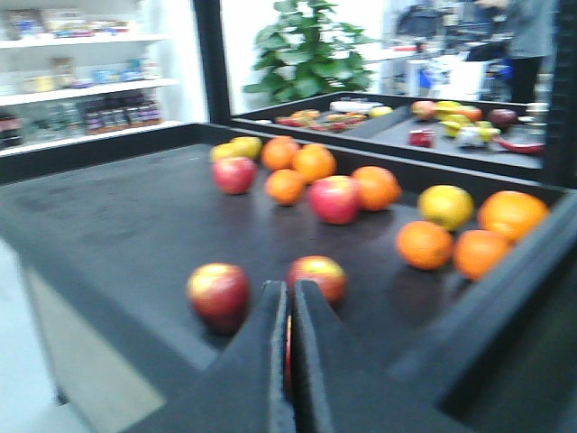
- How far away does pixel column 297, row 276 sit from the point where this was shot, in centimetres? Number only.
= 53.3
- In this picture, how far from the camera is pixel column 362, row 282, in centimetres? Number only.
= 65.1
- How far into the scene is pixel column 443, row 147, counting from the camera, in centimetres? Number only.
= 133.7
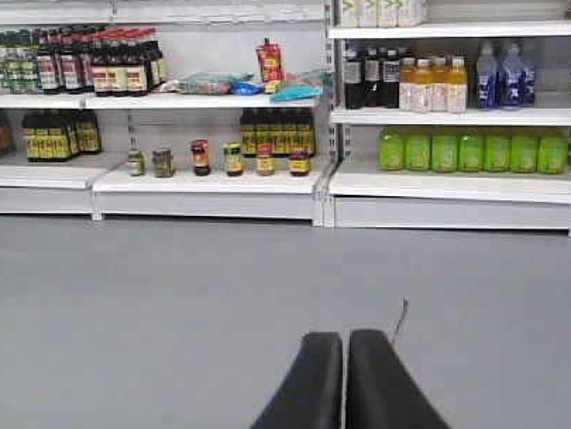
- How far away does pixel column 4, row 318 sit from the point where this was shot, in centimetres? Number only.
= 210.2
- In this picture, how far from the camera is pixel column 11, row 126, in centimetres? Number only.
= 319.2
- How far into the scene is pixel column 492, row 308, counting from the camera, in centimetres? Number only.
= 192.9
